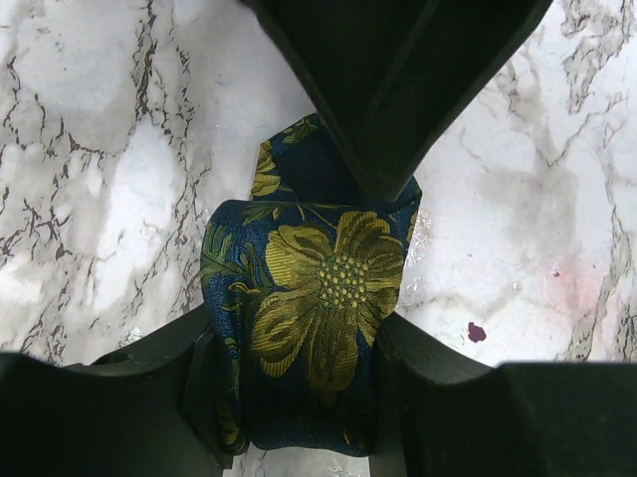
**Question:** between the spot at pixel [261, 188] and the spot at pixel [311, 32] which is further from camera
**Answer:** The spot at pixel [261, 188]

**Question:** What distance is the spot at pixel [199, 115] from the camera at?
**Answer:** ~16.1 centimeters

**Question:** From the spot at pixel [130, 225], how far is the spot at pixel [261, 188]?
**Answer:** ~5.3 centimeters

**Question:** Looking at this photo, would you say the spot at pixel [130, 225] is nearer to the camera than the spot at pixel [450, 179]? True or false?
**Answer:** True

